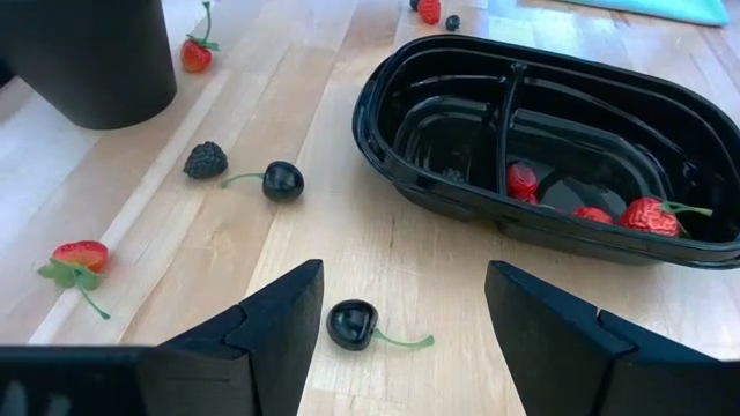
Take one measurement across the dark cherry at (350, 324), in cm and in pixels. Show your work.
Physical size ~ 2.3 cm
Edges: (343, 346), (359, 299)
Apparent size = sqrt((359 - 343)**2 + (346 - 299)**2) = 50 px
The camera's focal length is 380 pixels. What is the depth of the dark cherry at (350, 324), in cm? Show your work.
Depth = focal length * physical size / apparent size = 380 * 2.3 / 50 = 17.5 cm
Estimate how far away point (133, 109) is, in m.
0.26
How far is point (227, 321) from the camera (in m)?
0.07
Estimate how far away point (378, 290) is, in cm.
20.8
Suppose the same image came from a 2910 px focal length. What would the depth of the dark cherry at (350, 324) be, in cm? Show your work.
Depth = focal length * physical size / apparent size = 2910 * 2.3 / 50 = 133.9 cm
